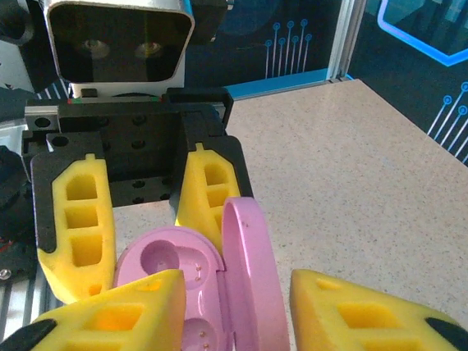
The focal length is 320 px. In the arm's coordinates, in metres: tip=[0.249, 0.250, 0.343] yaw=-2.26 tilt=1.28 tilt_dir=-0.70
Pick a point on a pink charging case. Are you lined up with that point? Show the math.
Pink charging case: pixel (234, 296)
Spot straight below the gripper: (237, 285)
Offset right in the image ≈ -0.002 m
Offset up in the image ≈ 0.005 m, after correcting for the viewing angle (in raw pixels, the point is below the landing spot)
Image right, in the arm's axes = (cos(yaw), sin(yaw)) = (cos(-2.26), sin(-2.26)) = (-0.636, -0.772)
Image up, in the arm's axes = (-sin(yaw), cos(yaw)) = (0.772, -0.636)
Move = offset right × image right + offset up × image up = -0.002 × (-0.636, -0.772) + 0.005 × (0.772, -0.636) = (0.005, -0.002) m
Target = tip + move = (0.249, 0.250) + (0.005, -0.002) = (0.254, 0.248) m
Distance to move = √(0.005² + (-0.002)²) = 0.005 m
Lined up (within 0.02 m)? 0.005 < 0.02, so yes
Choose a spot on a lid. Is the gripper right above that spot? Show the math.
Lid: pixel (256, 302)
Spot straight below the gripper: (237, 285)
Offset right in the image ≈ 0.004 m
Offset up in the image ≈ -0.010 m
Image right, in the arm's axes = (cos(yaw), sin(yaw)) = (cos(-2.26), sin(-2.26)) = (-0.636, -0.772)
Image up, in the arm's axes = (-sin(yaw), cos(yaw)) = (0.772, -0.636)
Move = offset right × image right + offset up × image up = 0.004 × (-0.636, -0.772) + (-0.010) × (0.772, -0.636) = (-0.010, 0.003) m
Target = tip + move = (0.249, 0.250) + (-0.010, 0.003) = (0.239, 0.253) m
Distance to move = √((-0.010)² + 0.003²) = 0.010 m
Lined up (within 0.02 m)? 0.010 < 0.02, so yes
